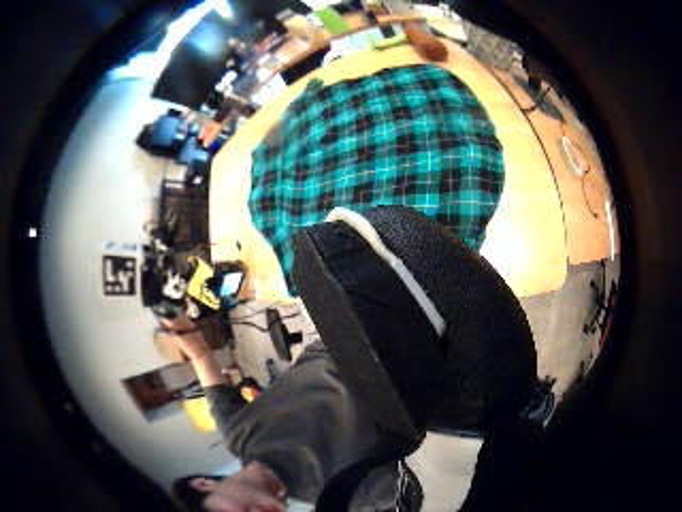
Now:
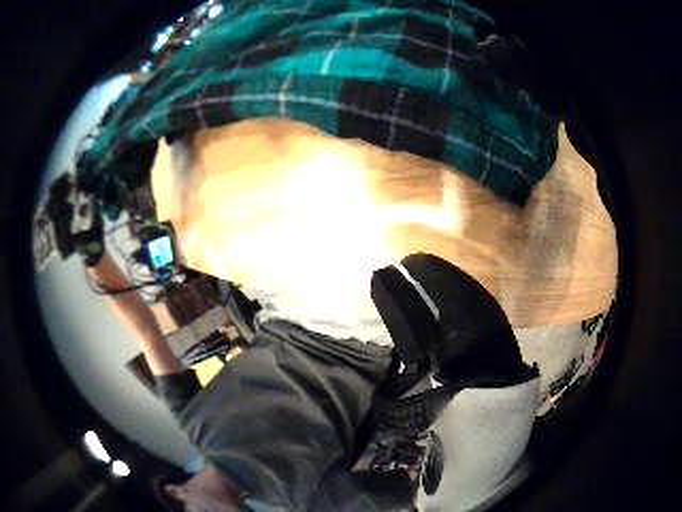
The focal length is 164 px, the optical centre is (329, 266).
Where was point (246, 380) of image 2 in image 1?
[298, 384]
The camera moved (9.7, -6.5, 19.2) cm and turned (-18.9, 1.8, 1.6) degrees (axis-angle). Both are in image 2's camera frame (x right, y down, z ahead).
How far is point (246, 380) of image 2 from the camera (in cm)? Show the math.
Same point in image 1: (298, 384)
Lens distortion: too large to triangulate
Depth: about 28.3 cm
